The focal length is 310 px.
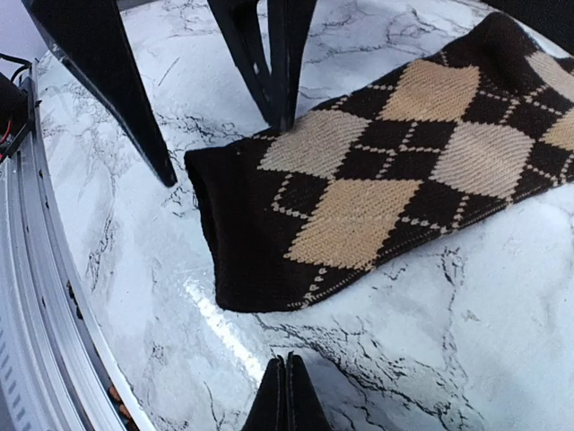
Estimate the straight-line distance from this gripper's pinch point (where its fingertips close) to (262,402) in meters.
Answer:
0.028

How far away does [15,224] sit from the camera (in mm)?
193

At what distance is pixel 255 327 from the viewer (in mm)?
107

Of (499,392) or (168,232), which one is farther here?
(168,232)

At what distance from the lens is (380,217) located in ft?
0.325

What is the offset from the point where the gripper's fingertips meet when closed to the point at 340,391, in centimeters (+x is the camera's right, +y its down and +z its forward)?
(1.9, 0.7, -0.4)

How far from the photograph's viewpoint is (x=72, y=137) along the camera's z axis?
20.5cm

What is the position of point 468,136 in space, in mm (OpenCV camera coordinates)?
(75, -30, 104)

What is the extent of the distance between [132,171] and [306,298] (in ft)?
0.398

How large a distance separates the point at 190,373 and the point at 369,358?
0.222 feet

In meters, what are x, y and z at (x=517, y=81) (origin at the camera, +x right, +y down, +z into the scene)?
(0.104, -0.058, 0.099)

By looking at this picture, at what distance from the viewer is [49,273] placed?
0.157 metres

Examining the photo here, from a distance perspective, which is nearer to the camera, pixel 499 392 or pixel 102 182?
pixel 499 392

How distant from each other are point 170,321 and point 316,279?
0.207 ft

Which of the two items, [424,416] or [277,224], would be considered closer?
[424,416]

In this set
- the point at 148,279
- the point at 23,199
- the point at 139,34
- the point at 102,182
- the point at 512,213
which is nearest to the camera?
the point at 512,213

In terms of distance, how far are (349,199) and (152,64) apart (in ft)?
0.632

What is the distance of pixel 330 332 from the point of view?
0.099m

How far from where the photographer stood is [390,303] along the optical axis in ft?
0.316

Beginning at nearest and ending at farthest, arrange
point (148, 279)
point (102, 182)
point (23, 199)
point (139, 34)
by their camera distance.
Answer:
point (148, 279)
point (102, 182)
point (23, 199)
point (139, 34)

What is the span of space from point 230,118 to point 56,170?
0.153 m

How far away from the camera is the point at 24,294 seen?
6.18 inches

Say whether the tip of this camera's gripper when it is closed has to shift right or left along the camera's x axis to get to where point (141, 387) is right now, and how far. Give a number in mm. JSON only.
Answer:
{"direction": "left", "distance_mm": 60}

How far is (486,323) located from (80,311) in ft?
0.607

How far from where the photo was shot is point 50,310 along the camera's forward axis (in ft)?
0.475

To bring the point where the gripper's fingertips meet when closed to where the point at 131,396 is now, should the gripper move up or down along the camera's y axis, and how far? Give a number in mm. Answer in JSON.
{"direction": "down", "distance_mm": 29}

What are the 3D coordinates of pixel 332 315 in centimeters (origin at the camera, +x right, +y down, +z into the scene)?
(1.8, 3.5, 10.1)
